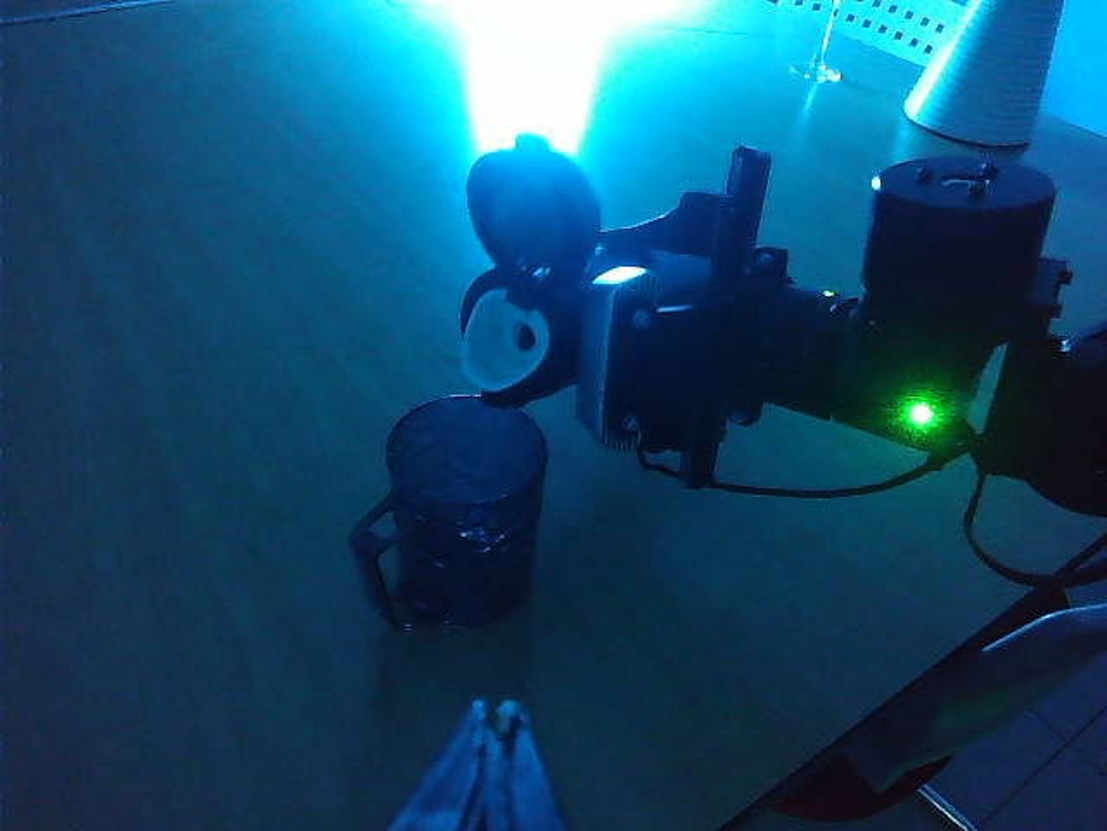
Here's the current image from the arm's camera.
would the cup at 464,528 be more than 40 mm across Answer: yes
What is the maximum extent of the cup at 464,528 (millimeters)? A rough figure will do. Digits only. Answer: 121
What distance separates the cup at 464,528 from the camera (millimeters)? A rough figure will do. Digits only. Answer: 365
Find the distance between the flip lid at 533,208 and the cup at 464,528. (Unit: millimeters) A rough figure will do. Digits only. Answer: 148
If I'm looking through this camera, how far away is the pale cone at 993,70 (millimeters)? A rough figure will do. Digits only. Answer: 976
